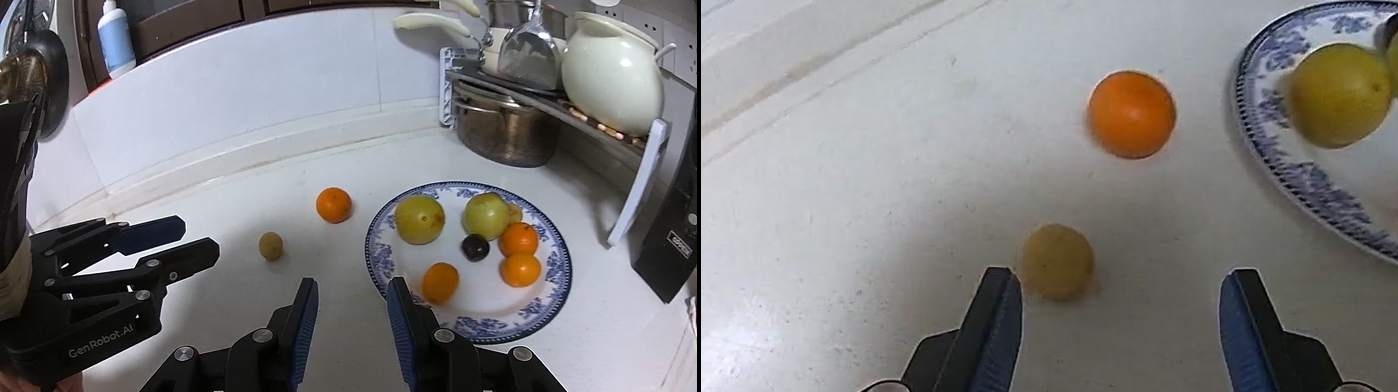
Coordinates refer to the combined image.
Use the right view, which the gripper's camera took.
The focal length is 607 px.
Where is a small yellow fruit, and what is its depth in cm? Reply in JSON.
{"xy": [1059, 263], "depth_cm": 21.3}
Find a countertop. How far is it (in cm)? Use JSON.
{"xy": [833, 232], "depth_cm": 24.8}
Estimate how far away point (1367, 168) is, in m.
0.270
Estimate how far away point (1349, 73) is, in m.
0.258
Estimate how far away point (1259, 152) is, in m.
0.265
